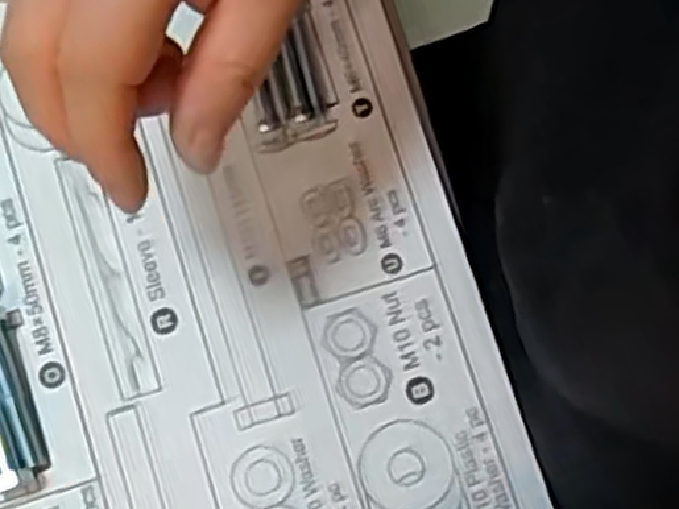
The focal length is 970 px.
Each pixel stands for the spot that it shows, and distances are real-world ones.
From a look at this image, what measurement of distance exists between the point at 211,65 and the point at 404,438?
0.138 m

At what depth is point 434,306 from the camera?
323mm

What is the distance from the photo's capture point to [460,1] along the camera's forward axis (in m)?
0.533

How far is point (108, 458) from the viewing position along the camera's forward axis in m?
0.316

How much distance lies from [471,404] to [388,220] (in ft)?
0.219

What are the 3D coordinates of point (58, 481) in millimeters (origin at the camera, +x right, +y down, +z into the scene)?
(-93, 76, 315)

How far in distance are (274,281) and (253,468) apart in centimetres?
6.3

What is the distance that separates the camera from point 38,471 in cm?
31.3

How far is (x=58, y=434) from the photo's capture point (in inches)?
12.54

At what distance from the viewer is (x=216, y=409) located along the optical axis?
31.8 centimetres

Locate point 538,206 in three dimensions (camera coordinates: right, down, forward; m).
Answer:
(0.048, -0.011, 0.244)

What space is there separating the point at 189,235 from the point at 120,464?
80mm

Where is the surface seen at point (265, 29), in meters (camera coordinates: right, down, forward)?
(-0.019, -0.055, 0.245)

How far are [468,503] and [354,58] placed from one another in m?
0.154

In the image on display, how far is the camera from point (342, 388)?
0.319 meters

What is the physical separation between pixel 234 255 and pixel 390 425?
77mm

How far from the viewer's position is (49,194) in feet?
1.103

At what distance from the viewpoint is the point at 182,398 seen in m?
0.320
